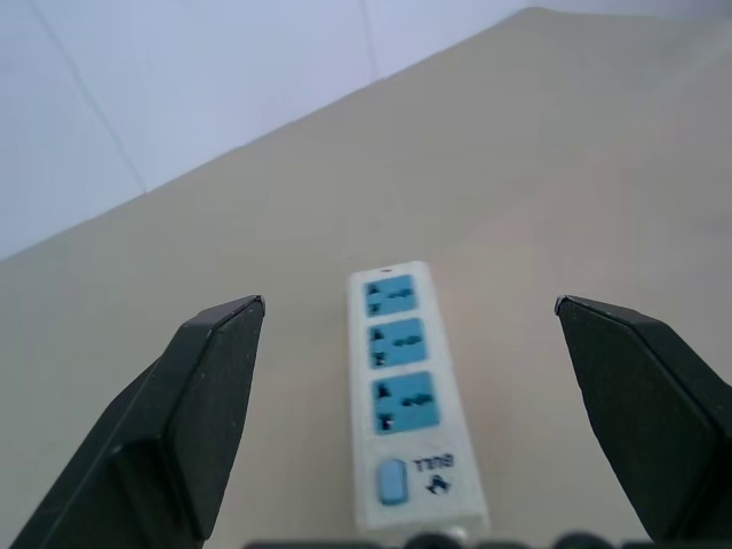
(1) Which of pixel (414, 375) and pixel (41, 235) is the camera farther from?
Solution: pixel (41, 235)
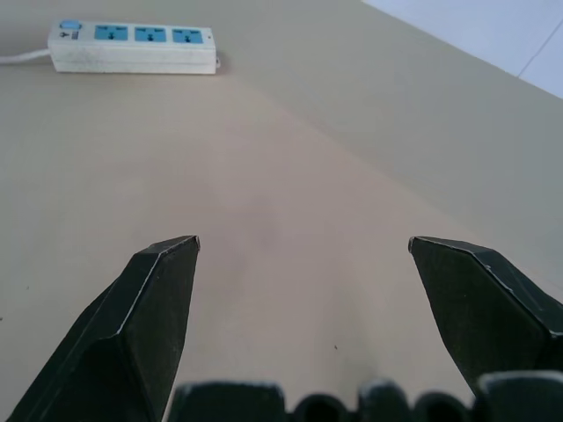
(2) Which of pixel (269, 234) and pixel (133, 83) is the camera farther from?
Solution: pixel (133, 83)
